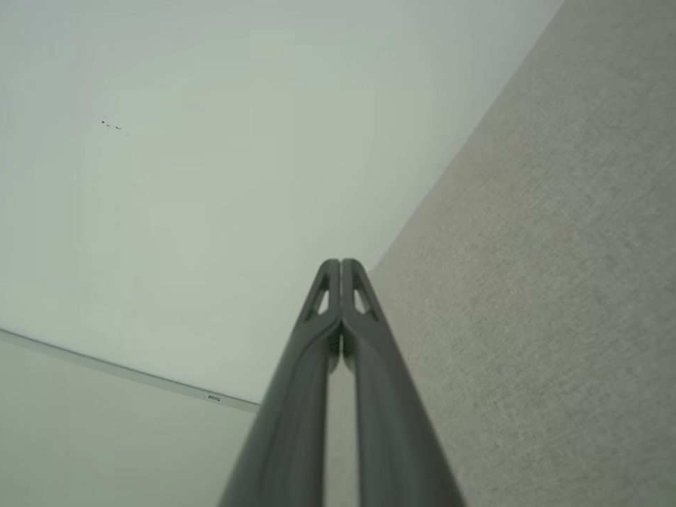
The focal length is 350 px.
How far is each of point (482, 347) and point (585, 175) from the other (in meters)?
0.126

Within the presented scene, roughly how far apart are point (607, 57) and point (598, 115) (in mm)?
48

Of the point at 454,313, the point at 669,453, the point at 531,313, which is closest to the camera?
the point at 669,453

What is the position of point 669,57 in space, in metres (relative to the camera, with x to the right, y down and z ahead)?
(0.184, -0.109, 0.179)

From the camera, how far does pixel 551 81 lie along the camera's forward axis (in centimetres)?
27.3

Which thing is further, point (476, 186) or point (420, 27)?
point (420, 27)

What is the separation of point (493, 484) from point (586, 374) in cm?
8.3

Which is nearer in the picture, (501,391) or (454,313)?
(501,391)

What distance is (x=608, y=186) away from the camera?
7.44 inches

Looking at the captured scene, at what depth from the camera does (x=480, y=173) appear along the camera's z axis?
1.064 feet

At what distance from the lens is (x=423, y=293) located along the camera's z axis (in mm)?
336

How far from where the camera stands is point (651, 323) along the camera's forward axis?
148 millimetres

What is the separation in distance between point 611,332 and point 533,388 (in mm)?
52

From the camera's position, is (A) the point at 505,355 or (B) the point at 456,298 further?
(B) the point at 456,298

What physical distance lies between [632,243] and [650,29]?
0.470ft

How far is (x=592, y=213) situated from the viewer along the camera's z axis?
0.633ft

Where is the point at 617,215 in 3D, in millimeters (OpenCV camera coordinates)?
(149, -20, 179)

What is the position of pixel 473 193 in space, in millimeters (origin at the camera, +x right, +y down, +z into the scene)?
(127, -56, 322)

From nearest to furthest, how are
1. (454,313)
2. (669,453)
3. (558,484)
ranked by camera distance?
(669,453) → (558,484) → (454,313)

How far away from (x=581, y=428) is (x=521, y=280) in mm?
91

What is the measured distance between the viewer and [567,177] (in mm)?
219

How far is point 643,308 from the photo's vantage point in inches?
6.01

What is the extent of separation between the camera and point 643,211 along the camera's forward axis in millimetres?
166
